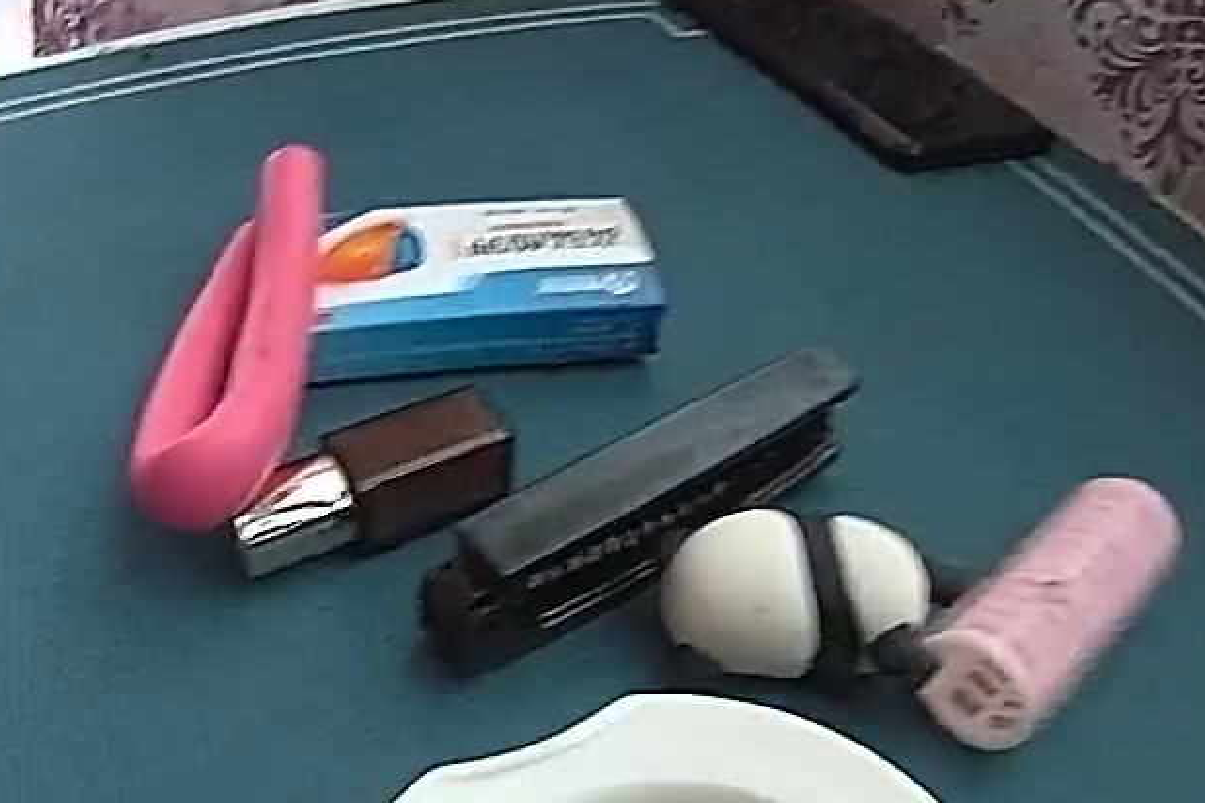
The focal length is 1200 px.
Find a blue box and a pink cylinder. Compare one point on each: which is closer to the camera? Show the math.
Blue box: at (498, 287), depth ≈ 27.4 cm
Pink cylinder: at (1051, 609), depth ≈ 21.6 cm
Depths: 21.6 < 27.4
Answer: pink cylinder
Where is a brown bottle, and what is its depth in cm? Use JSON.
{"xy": [381, 482], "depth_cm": 22.5}
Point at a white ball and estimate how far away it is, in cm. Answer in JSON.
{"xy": [798, 593], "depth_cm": 21.2}
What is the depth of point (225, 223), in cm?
31.4
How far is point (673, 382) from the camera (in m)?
0.288
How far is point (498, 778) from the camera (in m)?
0.112
